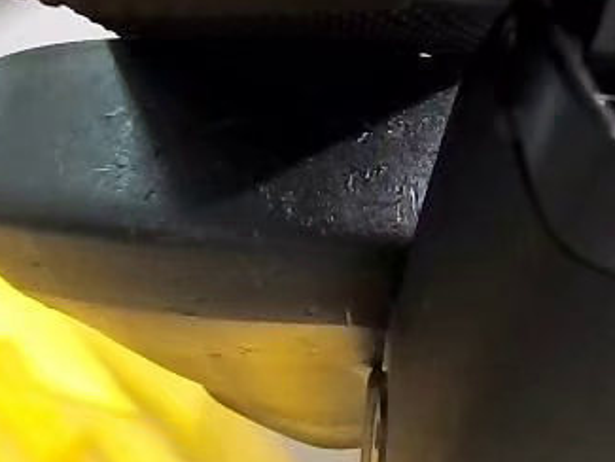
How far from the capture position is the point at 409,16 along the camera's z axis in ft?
0.241

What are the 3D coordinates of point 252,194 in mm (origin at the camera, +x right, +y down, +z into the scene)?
(-8, -5, 83)

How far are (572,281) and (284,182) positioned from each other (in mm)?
40

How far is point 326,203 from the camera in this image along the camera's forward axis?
82 mm

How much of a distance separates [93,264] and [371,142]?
4.9 cm

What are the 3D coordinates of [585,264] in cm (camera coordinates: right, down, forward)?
(2.9, 0.4, 6.0)

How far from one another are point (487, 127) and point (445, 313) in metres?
0.025

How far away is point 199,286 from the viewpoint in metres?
0.092

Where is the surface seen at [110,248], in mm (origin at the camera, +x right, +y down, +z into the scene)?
(-30, 3, 91)

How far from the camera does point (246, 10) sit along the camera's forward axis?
66mm

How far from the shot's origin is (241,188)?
8.3 cm

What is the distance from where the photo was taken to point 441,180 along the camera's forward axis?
0.074 metres

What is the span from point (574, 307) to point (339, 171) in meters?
0.035

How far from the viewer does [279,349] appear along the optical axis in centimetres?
10.7

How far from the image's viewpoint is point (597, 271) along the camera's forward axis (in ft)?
0.197

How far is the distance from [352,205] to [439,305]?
1.8 centimetres

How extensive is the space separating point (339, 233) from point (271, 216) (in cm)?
1.0

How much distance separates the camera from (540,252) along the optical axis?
0.063 meters
